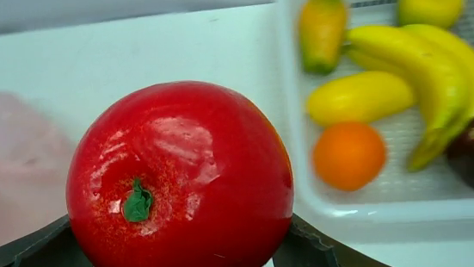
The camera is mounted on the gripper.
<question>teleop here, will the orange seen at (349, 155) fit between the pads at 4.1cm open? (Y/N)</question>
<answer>N</answer>
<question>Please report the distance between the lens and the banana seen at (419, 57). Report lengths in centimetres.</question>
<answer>About 36.3cm</answer>
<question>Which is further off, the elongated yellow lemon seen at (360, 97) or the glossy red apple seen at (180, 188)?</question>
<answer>The elongated yellow lemon</answer>
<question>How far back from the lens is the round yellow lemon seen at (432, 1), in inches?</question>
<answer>About 15.2in</answer>
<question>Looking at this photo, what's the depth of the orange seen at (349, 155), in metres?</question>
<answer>About 0.346m</answer>
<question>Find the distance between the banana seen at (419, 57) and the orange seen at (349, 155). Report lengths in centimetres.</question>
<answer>About 13.8cm</answer>
